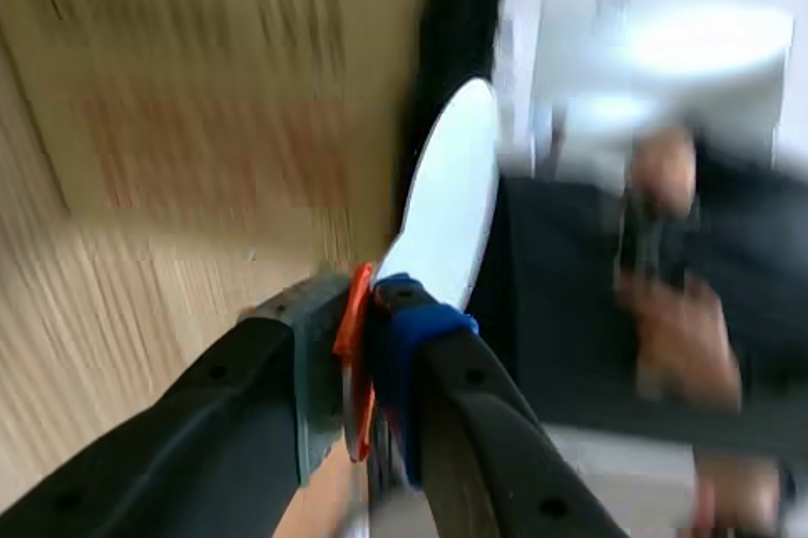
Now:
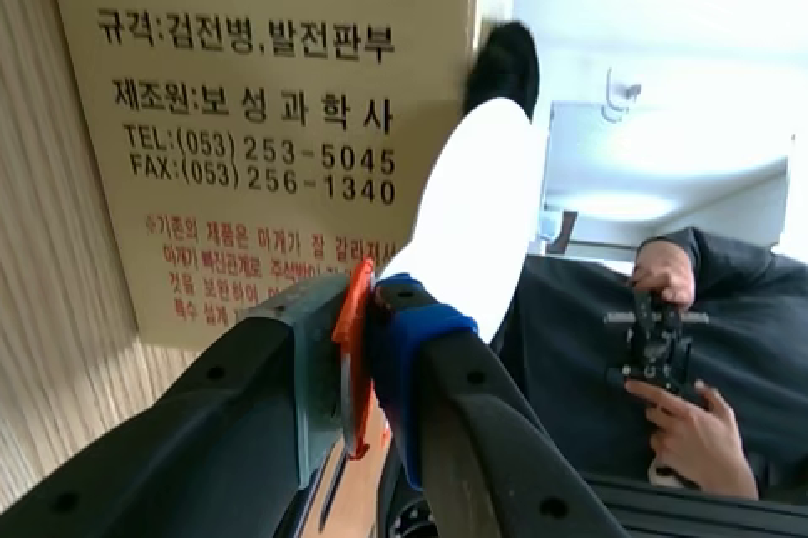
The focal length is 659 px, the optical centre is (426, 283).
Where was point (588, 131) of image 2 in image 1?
[580, 23]
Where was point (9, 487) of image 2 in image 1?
out of view
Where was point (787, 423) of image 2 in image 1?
[773, 317]
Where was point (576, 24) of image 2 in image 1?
out of view
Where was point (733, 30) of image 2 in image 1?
out of view
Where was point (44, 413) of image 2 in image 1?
out of view
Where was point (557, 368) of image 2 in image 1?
[546, 267]
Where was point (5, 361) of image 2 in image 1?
out of view
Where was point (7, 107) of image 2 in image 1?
out of view
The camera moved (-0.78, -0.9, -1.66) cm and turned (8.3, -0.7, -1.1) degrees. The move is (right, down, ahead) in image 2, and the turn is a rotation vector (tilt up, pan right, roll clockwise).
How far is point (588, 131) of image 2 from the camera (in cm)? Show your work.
Same point in image 1: (580, 23)
Lens distortion: small
With the camera's turn undone = (580, 23) rotated by (-8.3, 0.7, 1.1) degrees = (585, 130)
Parallax in x = 585 - 588 = -3 px, too small to triangulate
Depth by eye ~ 273.1 cm
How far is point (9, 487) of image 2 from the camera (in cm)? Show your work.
Same point in image 1: out of view, so can't triangulate
Depth by eye ~ 15.9 cm
